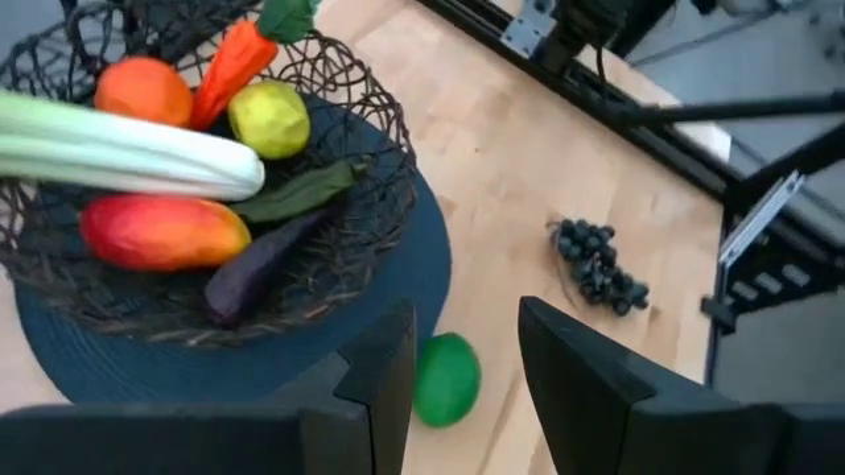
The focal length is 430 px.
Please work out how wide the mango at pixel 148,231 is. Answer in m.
about 0.059m

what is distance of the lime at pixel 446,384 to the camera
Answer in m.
about 0.357m

